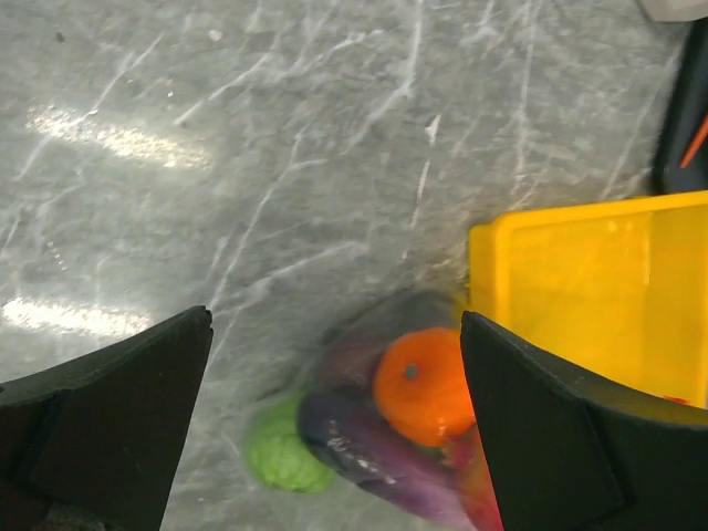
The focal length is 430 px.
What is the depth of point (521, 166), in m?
0.389
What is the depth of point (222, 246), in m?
0.320
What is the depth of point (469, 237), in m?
0.376
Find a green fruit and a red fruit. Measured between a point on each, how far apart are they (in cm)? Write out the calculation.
Green fruit: pixel (279, 459), depth ≈ 28.7 cm
Red fruit: pixel (476, 487), depth ≈ 22.8 cm
Difference in the image plane ≈ 11.5 cm
Depth difference = 28.7 − 22.8 = 5.9 cm
Distance = √(difference in the image plane² + depth difference²) = √(11.5² + 5.9²) = 12.9 cm
